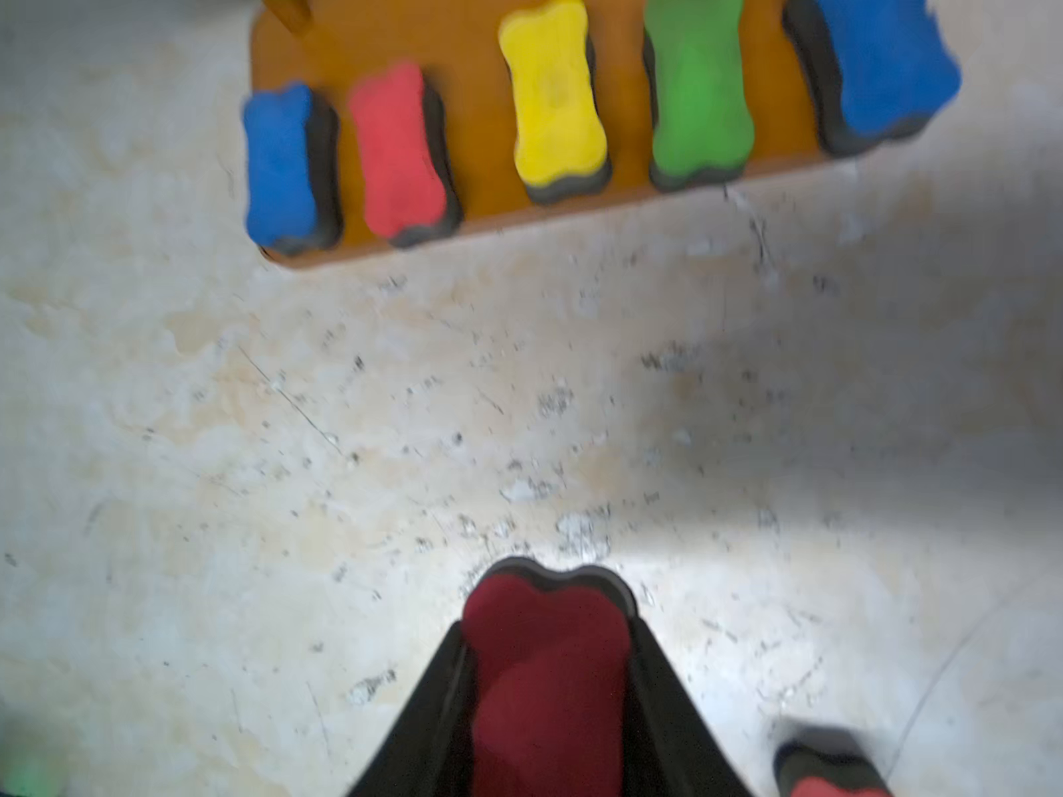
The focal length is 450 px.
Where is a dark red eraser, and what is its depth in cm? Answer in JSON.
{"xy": [397, 109], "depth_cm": 19.4}
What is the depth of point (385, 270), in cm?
22.2
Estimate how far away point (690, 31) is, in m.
0.17
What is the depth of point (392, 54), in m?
0.22
